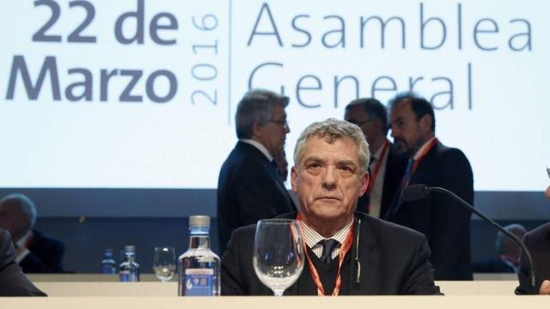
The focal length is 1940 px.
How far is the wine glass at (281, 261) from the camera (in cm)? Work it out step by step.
Edge pixels: (279, 218), (276, 296)
True size ≈ 17.4 cm
Size in pixels = √((279 - 276)² + (296 - 218)²) = 78 px
Distance from the camera = focal length × true size / size in pixels = 1940 × 17.4 / 78 = 432.8 cm
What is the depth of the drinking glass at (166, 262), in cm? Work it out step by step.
Edge pixels: (164, 246), (164, 282)
True size ≈ 16.1 cm
Size in pixels = 282 - 246 = 36 px
Distance from the camera = focal length × true size / size in pixels = 1940 × 16.1 / 36 = 867.6 cm
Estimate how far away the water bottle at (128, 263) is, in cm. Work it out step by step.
Edge pixels: (129, 245), (128, 281)
True size ≈ 19.1 cm
Size in pixels = √((129 - 128)² + (281 - 245)²) = 36 px
Distance from the camera = focal length × true size / size in pixels = 1940 × 19.1 / 36 = 1029.3 cm
